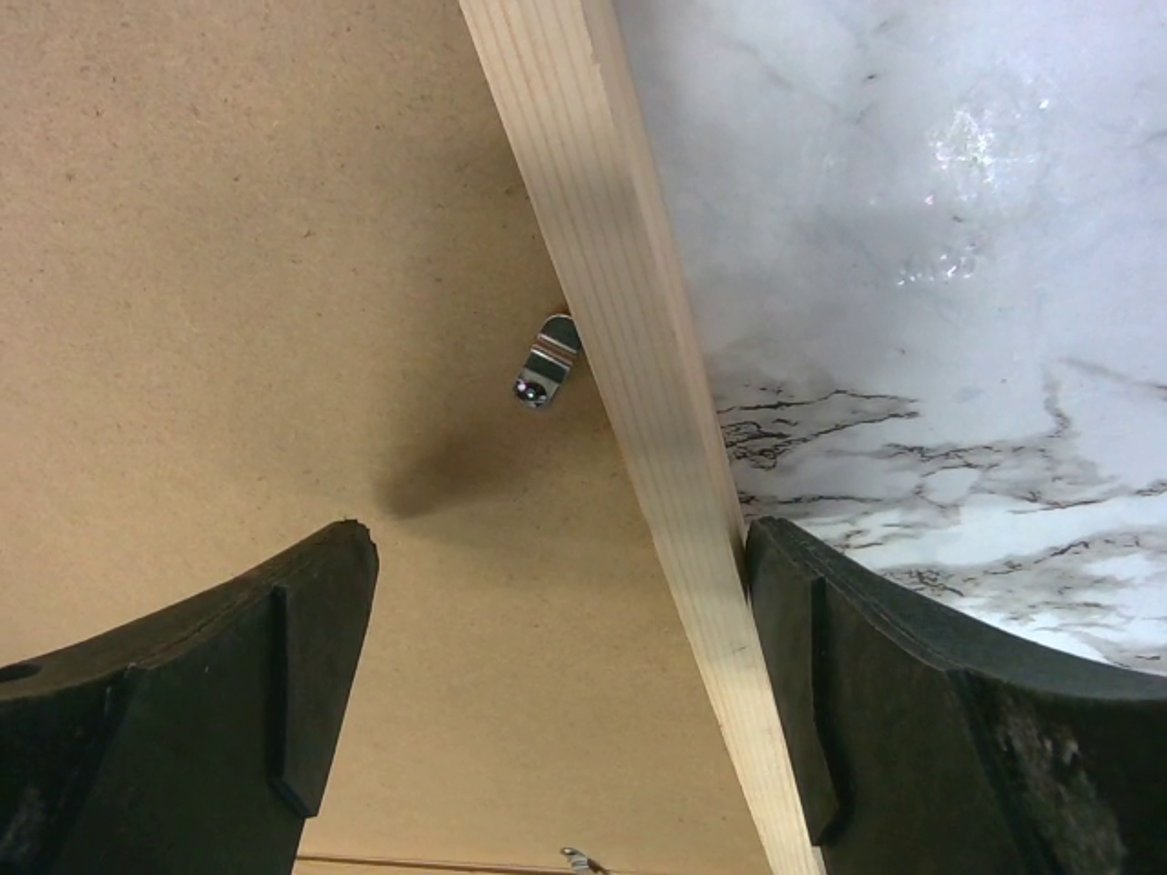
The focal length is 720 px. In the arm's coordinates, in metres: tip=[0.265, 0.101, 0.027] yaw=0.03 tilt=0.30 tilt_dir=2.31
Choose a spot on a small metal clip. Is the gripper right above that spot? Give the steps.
Small metal clip: pixel (553, 354)
Spot straight below the gripper: (569, 503)
Gap right in the picture ~ -0.002 m
Gap up in the picture ~ 0.038 m
Picture right, in the arm's axes = (cos(yaw), sin(yaw)) = (cos(0.03), sin(0.03)) = (1.000, 0.030)
Picture up, in the arm's axes = (-sin(yaw), cos(yaw)) = (-0.030, 1.000)
Move = gap right * picture right + gap up * picture up = -0.002 * (1.000, 0.030) + 0.038 * (-0.030, 1.000) = (-0.003, 0.038) m
New position = tip + move = (0.265, 0.101) + (-0.003, 0.038) = (0.262, 0.139) m
Length of the move = sqrt((-0.003)**2 + 0.038**2) = 0.038 m
Lined up (within 0.02 m)? 0.038 >= 0.02, so no
